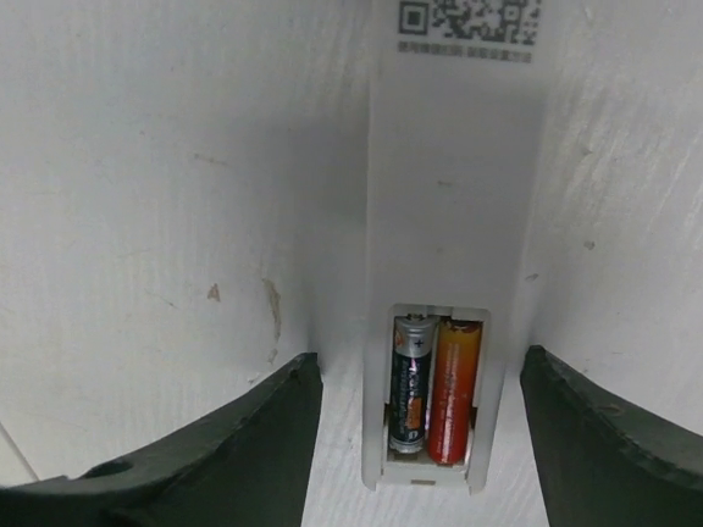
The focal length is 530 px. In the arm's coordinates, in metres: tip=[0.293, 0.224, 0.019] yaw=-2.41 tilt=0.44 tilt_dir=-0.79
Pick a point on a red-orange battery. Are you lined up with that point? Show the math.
Red-orange battery: pixel (458, 344)
Going straight down, the gripper lands at: (420, 360)
Gap right in the picture: about 0.009 m
Gap up in the picture: about 0.013 m
Picture right, in the arm's axes = (cos(yaw), sin(yaw)) = (cos(-2.41), sin(-2.41)) = (-0.744, -0.668)
Picture up, in the arm's axes = (-sin(yaw), cos(yaw)) = (0.668, -0.744)
Move = gap right * picture right + gap up * picture up = 0.009 * (-0.744, -0.668) + 0.013 * (0.668, -0.744) = (0.002, -0.016) m
New position = tip + move = (0.293, 0.224) + (0.002, -0.016) = (0.295, 0.208) m
Distance to move = sqrt(0.002^2 + (-0.016)^2) = 0.016 m
Lined up (within 0.02 m)? 0.016 < 0.02, so yes
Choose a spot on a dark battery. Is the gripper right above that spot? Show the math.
Dark battery: pixel (415, 326)
Going straight down, the gripper lands at: (420, 360)
Gap right in the picture: about 0.000 m
Gap up in the picture: about 0.019 m
Picture right, in the arm's axes = (cos(yaw), sin(yaw)) = (cos(-2.41), sin(-2.41)) = (-0.744, -0.668)
Picture up, in the arm's axes = (-sin(yaw), cos(yaw)) = (0.668, -0.744)
Move = gap right * picture right + gap up * picture up = 0.000 * (-0.744, -0.668) + 0.019 * (0.668, -0.744) = (0.013, -0.014) m
New position = tip + move = (0.293, 0.224) + (0.013, -0.014) = (0.306, 0.210) m
Distance to move = sqrt(0.013^2 + (-0.014)^2) = 0.019 m
Lined up (within 0.02 m)? 0.019 < 0.02, so yes
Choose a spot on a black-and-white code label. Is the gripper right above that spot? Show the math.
Black-and-white code label: pixel (483, 29)
Going straight down, the gripper lands at: (420, 360)
Gap right in the picture: about 0.013 m
Gap up in the picture: about 0.084 m
Picture right, in the arm's axes = (cos(yaw), sin(yaw)) = (cos(-2.41), sin(-2.41)) = (-0.744, -0.668)
Picture up, in the arm's axes = (-sin(yaw), cos(yaw)) = (0.668, -0.744)
Move = gap right * picture right + gap up * picture up = 0.013 * (-0.744, -0.668) + 0.084 * (0.668, -0.744) = (0.046, -0.071) m
New position = tip + move = (0.293, 0.224) + (0.046, -0.071) = (0.339, 0.153) m
Distance to move = sqrt(0.046^2 + (-0.071)^2) = 0.085 m
Lined up (within 0.02 m)? 0.085 >= 0.02, so no
